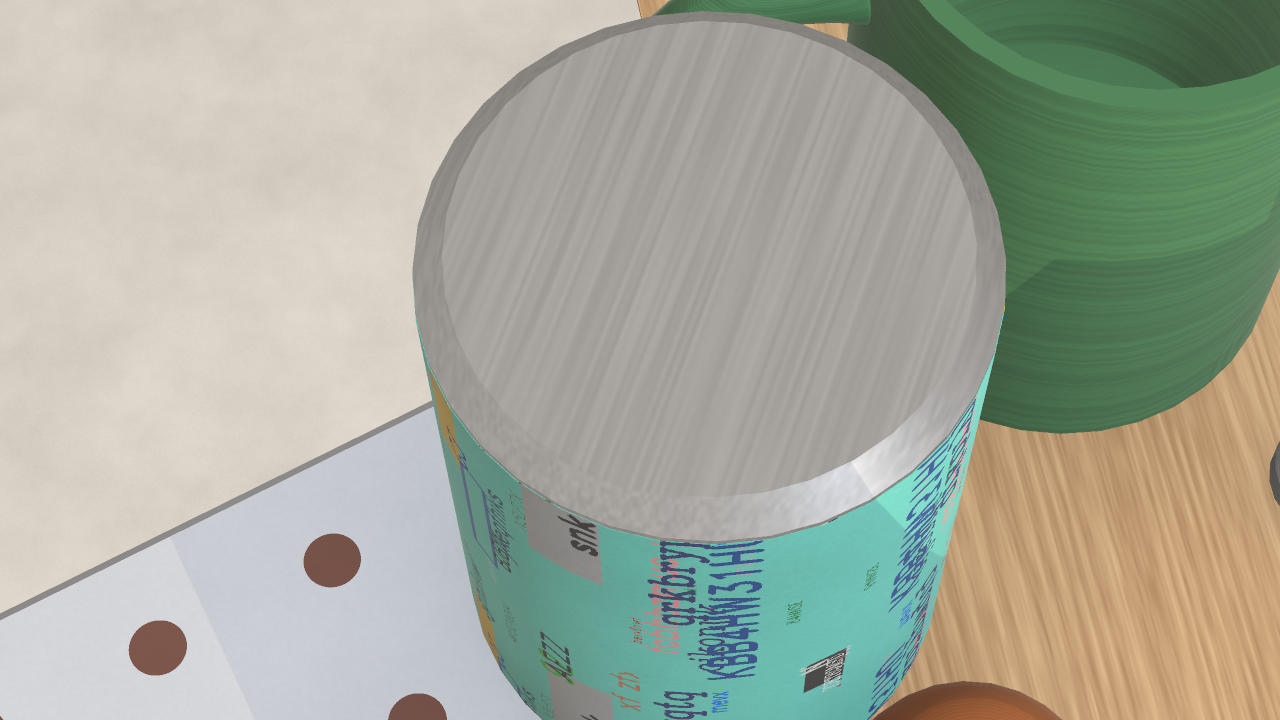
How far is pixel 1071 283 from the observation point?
39.6 centimetres

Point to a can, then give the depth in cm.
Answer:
(707, 367), 32.9 cm

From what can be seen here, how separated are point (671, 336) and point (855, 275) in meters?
0.024

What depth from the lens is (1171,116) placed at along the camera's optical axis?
0.352 meters

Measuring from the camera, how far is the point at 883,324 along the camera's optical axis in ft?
1.087

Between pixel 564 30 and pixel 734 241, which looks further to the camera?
pixel 564 30

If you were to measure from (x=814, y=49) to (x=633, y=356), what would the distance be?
0.049 meters

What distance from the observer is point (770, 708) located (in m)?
0.386

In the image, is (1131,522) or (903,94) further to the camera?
(1131,522)

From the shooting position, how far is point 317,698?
1.407 feet

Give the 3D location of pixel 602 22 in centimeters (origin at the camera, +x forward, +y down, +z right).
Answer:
(136.8, -16.9, -1.9)

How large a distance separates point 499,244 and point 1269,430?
0.535ft

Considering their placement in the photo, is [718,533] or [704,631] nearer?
[718,533]

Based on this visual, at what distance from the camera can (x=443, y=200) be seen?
0.341 m

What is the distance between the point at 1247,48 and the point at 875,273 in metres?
0.133

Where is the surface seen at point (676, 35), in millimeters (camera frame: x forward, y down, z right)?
(349, -42, 5)

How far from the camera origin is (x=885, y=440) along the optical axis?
0.325 meters

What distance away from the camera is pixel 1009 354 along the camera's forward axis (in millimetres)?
422
